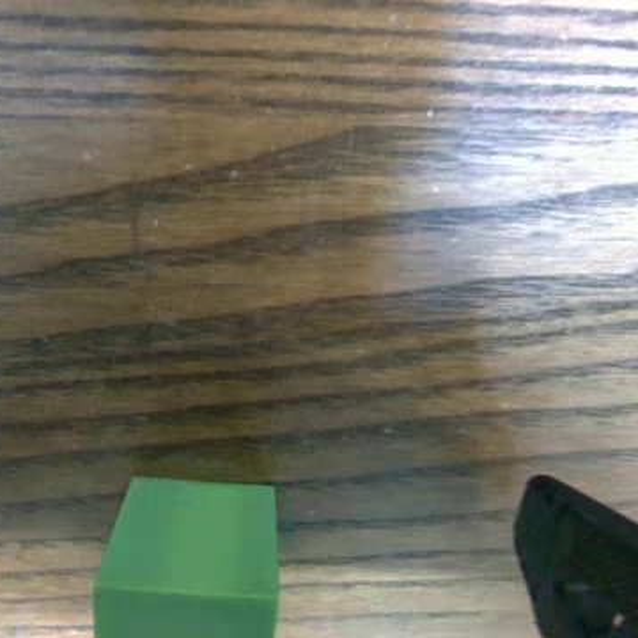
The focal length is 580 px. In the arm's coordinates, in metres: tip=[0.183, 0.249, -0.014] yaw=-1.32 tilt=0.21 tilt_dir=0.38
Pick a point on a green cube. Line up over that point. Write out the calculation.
Green cube: pixel (185, 585)
Spot straight below the gripper: (241, 502)
Gap right in the picture ~ -0.007 m
Gap up in the picture ~ 0.000 m
Picture right, in the arm's axes = (cos(yaw), sin(yaw)) = (cos(-1.32), sin(-1.32)) = (0.248, -0.969)
Picture up, in the arm's axes = (-sin(yaw), cos(yaw)) = (0.969, 0.248)
Move = gap right * picture right + gap up * picture up = -0.007 * (0.248, -0.969) + 0.000 * (0.969, 0.248) = (-0.002, 0.007) m
Goal = tip + move = (0.183, 0.249) + (-0.002, 0.007) = (0.181, 0.256) m
Distance to move = sqrt((-0.002)**2 + 0.007**2) = 0.007 m
Already lined up (within 0.02 m)? 0.007 < 0.02, so yes
